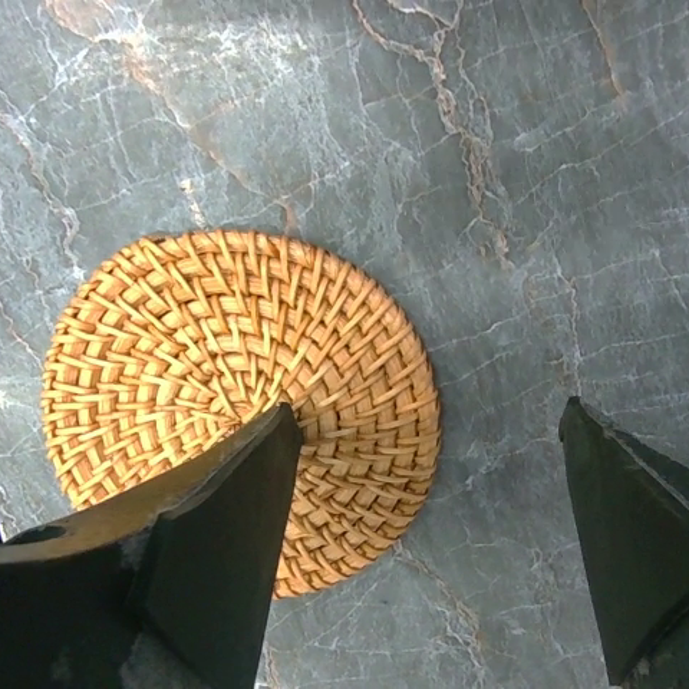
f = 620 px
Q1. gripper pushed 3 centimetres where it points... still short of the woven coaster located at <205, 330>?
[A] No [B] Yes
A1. A

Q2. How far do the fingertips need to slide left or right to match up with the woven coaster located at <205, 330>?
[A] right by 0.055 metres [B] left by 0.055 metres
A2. B

